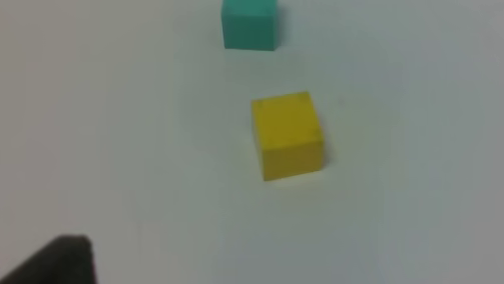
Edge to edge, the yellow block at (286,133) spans 4.4 cm.
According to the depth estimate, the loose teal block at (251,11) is 47.1 cm from the camera.
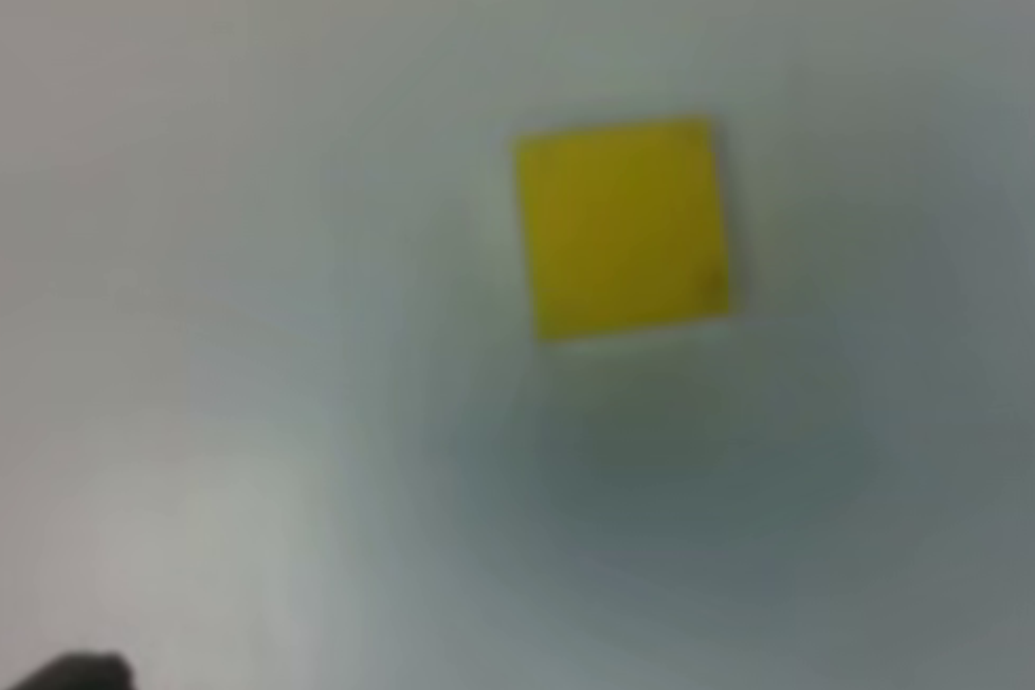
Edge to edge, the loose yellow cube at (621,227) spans 4.2 cm.
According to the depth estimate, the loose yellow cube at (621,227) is 26.4 cm from the camera.
